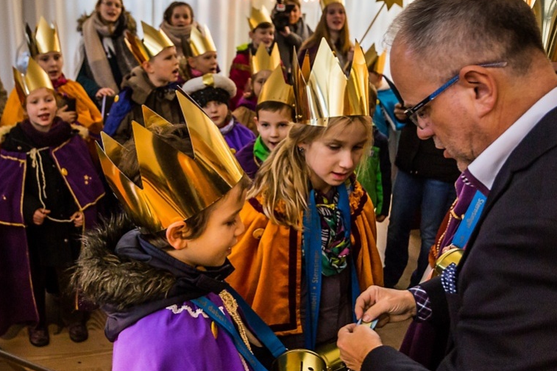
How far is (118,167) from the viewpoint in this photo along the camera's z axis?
1.21 m

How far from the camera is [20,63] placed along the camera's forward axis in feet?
11.7

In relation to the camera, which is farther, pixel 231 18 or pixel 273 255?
pixel 231 18

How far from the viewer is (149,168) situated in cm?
112

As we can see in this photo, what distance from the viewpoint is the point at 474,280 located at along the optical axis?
2.85ft

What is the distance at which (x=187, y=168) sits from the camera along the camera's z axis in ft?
3.70

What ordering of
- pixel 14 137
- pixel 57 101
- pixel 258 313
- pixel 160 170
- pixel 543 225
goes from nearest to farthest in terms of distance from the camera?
pixel 543 225, pixel 160 170, pixel 258 313, pixel 14 137, pixel 57 101

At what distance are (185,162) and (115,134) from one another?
2.10m

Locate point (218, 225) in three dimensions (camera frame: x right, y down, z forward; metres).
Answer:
(-0.13, 0.08, 1.18)

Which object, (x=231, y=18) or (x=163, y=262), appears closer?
(x=163, y=262)

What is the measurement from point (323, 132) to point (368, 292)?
59 centimetres

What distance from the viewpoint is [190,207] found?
1135mm

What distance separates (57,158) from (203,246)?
171 cm

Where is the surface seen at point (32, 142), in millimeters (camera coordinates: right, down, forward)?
(-1155, -202, 2555)

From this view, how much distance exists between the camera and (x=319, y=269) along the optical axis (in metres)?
1.80

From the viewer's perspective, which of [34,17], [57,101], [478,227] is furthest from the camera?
[34,17]

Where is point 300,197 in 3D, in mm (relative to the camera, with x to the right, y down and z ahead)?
(65, 39, 1763)

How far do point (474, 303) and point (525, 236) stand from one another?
0.12m

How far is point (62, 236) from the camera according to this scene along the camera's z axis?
269 cm

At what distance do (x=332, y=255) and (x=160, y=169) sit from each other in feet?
2.88

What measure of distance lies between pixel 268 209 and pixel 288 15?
3.70 metres

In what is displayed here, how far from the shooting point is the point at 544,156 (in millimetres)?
873
